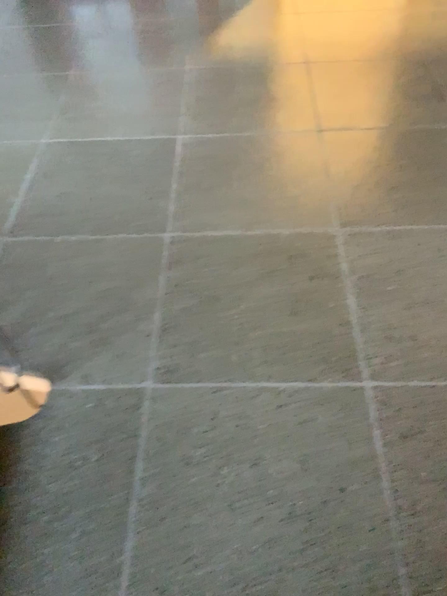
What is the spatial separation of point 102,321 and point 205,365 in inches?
16.3

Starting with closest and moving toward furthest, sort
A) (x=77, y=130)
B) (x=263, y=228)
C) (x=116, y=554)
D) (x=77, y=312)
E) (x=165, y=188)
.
1. (x=116, y=554)
2. (x=77, y=312)
3. (x=263, y=228)
4. (x=165, y=188)
5. (x=77, y=130)

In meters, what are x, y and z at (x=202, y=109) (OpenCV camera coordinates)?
(-0.11, -0.96, 2.63)

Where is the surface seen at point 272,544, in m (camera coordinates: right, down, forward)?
(0.13, 0.64, 1.26)

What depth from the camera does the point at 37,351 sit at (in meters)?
1.70

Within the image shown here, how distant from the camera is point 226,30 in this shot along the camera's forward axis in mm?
3205

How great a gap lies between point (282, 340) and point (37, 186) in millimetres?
1377

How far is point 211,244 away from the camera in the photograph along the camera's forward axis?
1.97 meters

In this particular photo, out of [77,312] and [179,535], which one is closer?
[179,535]

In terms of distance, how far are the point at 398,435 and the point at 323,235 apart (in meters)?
0.85

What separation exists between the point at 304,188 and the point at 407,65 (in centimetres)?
127

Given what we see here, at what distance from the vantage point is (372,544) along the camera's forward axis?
125 cm

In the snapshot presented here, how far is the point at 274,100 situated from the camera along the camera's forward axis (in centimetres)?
265

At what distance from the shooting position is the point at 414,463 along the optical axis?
137cm

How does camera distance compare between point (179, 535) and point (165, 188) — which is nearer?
point (179, 535)

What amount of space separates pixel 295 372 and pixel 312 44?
2307mm

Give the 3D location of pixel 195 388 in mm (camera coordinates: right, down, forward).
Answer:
(-84, 304, 1562)

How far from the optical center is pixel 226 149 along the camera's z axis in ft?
7.83

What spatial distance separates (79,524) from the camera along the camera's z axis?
4.32ft

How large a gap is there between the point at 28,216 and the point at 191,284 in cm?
84

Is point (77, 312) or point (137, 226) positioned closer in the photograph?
point (77, 312)

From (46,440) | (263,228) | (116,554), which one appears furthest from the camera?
(263,228)

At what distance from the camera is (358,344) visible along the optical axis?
163cm
